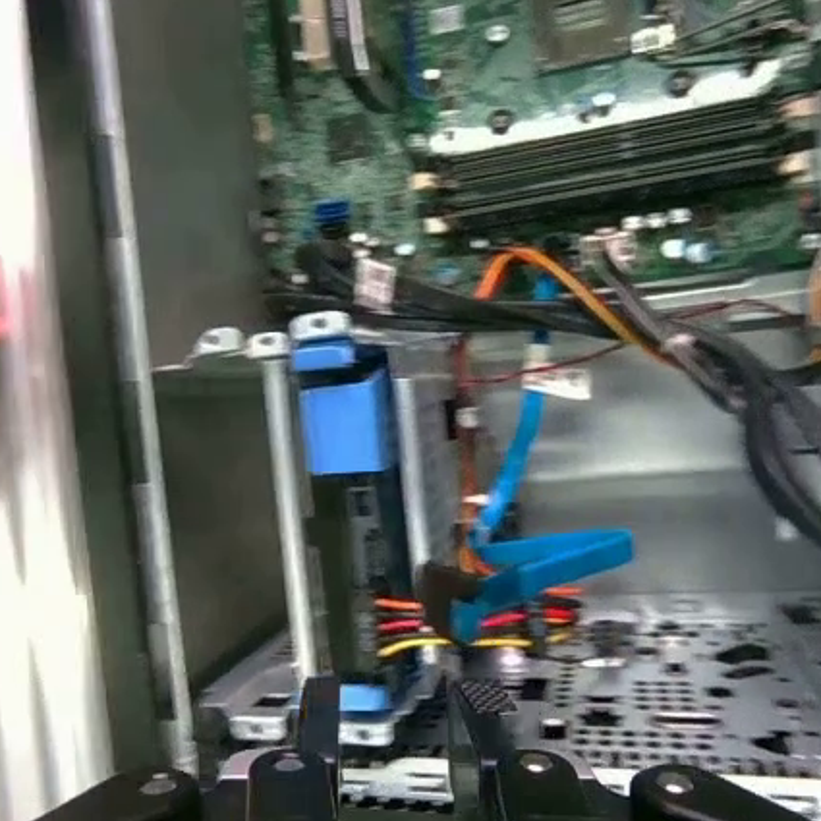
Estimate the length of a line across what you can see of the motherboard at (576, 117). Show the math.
True span ≈ 24.7 cm
Opposite edges: (254, 117), (818, 117)
Apparent span = 818 − 254 = 564 px
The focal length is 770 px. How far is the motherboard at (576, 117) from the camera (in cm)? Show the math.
Distance = focal length × true span ÷ apparent span = 770 × 24.7 ÷ 564 = 33.7 cm
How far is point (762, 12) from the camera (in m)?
0.30
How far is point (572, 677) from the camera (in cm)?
29.5
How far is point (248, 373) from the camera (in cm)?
35.7
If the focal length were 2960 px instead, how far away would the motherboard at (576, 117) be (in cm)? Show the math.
Distance = focal length × true span ÷ apparent span = 2960 × 24.7 ÷ 564 = 129.6 cm
